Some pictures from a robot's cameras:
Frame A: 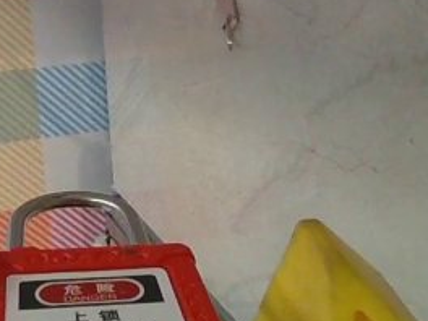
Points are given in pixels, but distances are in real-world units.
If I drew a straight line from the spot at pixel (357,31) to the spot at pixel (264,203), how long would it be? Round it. 0.14 m
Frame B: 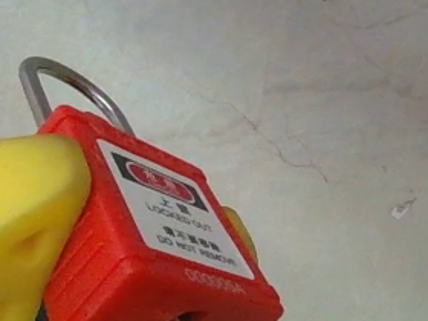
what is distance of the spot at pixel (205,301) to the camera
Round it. 0.10 m
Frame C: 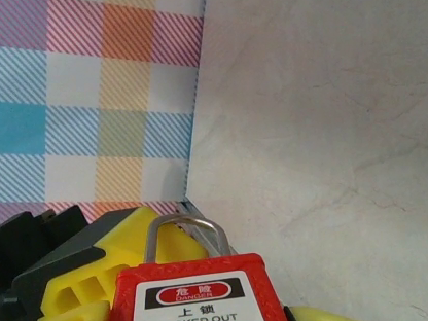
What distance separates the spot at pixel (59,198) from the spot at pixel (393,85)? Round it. 0.59 m
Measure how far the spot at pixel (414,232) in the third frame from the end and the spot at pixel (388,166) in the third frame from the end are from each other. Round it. 0.03 m
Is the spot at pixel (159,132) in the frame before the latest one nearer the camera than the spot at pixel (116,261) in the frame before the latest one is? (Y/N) N
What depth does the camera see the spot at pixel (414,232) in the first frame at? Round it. 0.29 m
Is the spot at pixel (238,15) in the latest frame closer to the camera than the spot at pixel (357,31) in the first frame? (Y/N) N
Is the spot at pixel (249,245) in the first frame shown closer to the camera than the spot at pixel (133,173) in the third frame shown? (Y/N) Y
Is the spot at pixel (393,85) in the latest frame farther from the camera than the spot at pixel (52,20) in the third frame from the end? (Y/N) N
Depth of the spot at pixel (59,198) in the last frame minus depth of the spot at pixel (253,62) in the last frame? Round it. 0.20 m
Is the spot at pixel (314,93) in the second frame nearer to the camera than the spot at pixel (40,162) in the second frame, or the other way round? the spot at pixel (40,162) in the second frame
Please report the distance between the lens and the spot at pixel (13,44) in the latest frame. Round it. 0.63 m
